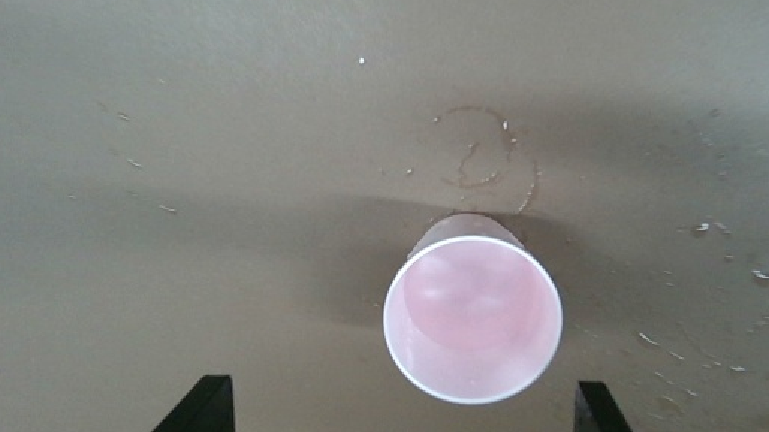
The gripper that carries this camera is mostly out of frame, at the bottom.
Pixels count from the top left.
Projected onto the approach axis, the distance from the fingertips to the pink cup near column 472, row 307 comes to 16.8 cm.
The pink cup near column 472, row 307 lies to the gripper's right.
